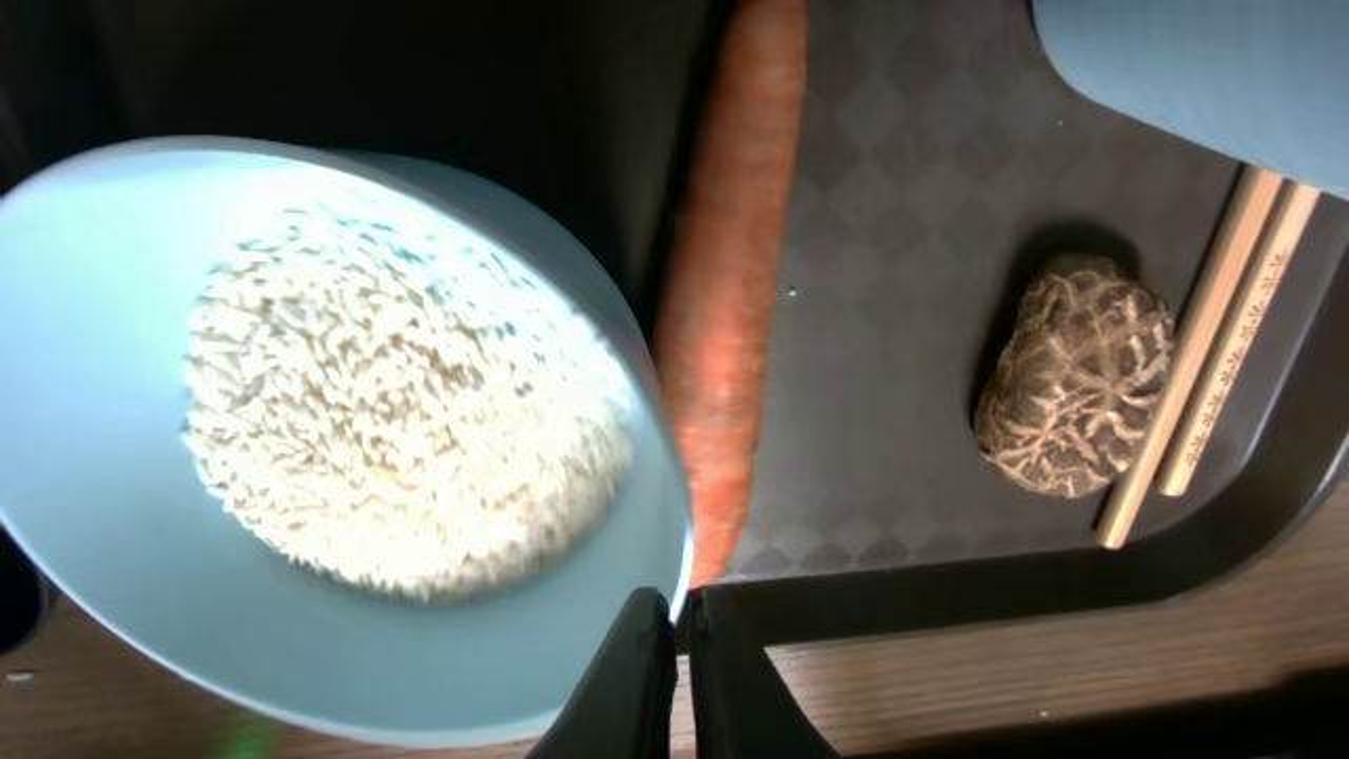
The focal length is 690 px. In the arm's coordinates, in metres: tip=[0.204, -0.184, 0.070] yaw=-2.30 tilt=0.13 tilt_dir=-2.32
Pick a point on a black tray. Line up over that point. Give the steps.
Black tray: at (532, 91)
Spot straight below the gripper: (645, 453)
Offset right in the picture ≈ -0.019 m
Offset up in the picture ≈ 0.063 m
Picture right, in the arm's axes = (cos(yaw), sin(yaw)) = (cos(-2.30), sin(-2.30)) = (-0.666, -0.746)
Picture up, in the arm's axes = (-sin(yaw), cos(yaw)) = (0.746, -0.666)
Move = offset right * picture right + offset up * picture up = -0.019 * (-0.666, -0.746) + 0.063 * (0.746, -0.666) = (0.060, -0.028) m
Target = tip + move = (0.204, -0.184) + (0.060, -0.028) = (0.264, -0.212) m
Length of the move = sqrt(0.060^2 + (-0.028)^2) = 0.066 m
Already lined up (within 0.02 m)? 0.066 >= 0.02, so no
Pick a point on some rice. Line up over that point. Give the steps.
Rice: at (405, 435)
Spot straight below the gripper: (645, 453)
Offset right in the picture ≈ -0.047 m
Offset up in the picture ≈ 0.001 m
Picture right, in the arm's axes = (cos(yaw), sin(yaw)) = (cos(-2.30), sin(-2.30)) = (-0.666, -0.746)
Picture up, in the arm's axes = (-sin(yaw), cos(yaw)) = (0.746, -0.666)
Move = offset right * picture right + offset up * picture up = -0.047 * (-0.666, -0.746) + 0.001 * (0.746, -0.666) = (0.032, 0.034) m
Target = tip + move = (0.204, -0.184) + (0.032, 0.034) = (0.236, -0.150) m
Length of the move = sqrt(0.032^2 + 0.034^2) = 0.047 m
Already lined up (within 0.02 m)? 0.047 >= 0.02, so no
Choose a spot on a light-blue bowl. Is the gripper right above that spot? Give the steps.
Light-blue bowl: at (382, 671)
Spot straight below the gripper: (645, 453)
Offset right in the picture ≈ -0.057 m
Offset up in the picture ≈ -0.048 m
Picture right, in the arm's axes = (cos(yaw), sin(yaw)) = (cos(-2.30), sin(-2.30)) = (-0.666, -0.746)
Picture up, in the arm's axes = (-sin(yaw), cos(yaw)) = (0.746, -0.666)
Move = offset right * picture right + offset up * picture up = -0.057 * (-0.666, -0.746) + (-0.048) * (0.746, -0.666) = (0.002, 0.074) m
Target = tip + move = (0.204, -0.184) + (0.002, 0.074) = (0.206, -0.110) m
Length of the move = sqrt(0.002^2 + 0.074^2) = 0.074 m
Lined up (within 0.02 m)? 0.074 >= 0.02, so no
